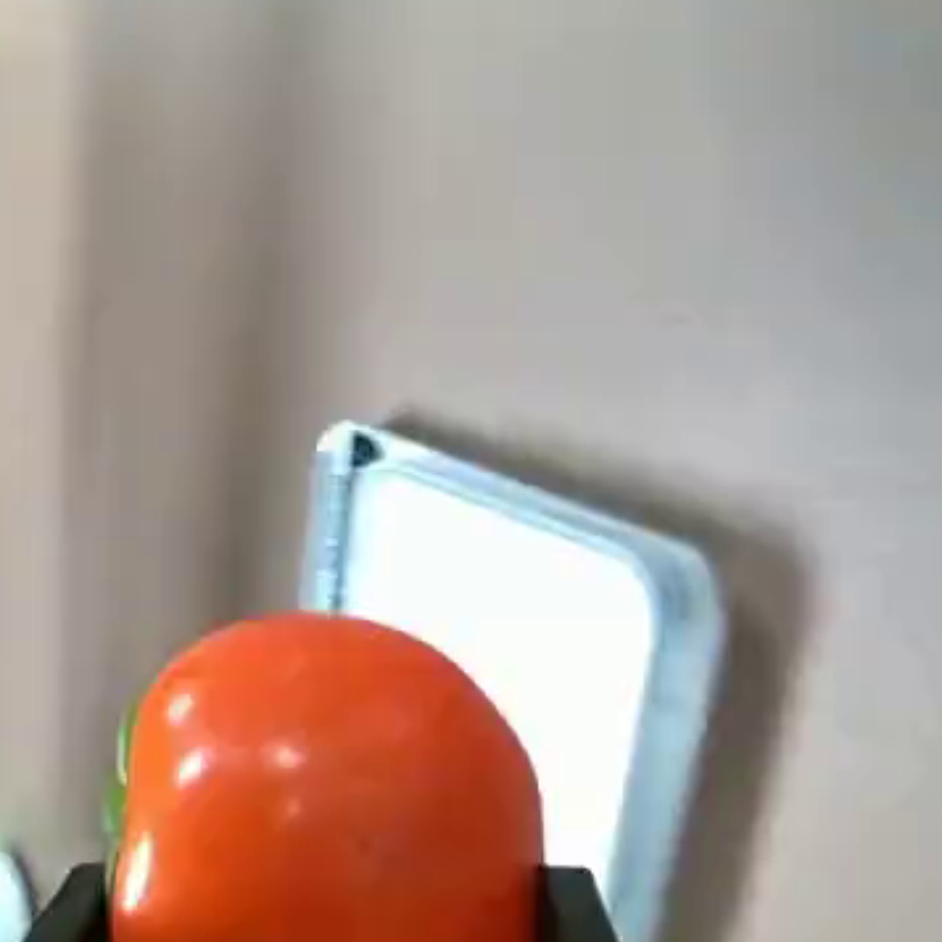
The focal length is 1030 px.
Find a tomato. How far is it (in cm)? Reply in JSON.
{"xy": [325, 882], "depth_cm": 12.0}
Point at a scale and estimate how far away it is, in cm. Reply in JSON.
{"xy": [521, 639], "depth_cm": 30.9}
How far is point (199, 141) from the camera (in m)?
0.536
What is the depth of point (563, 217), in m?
0.332
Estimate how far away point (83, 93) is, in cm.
66.1
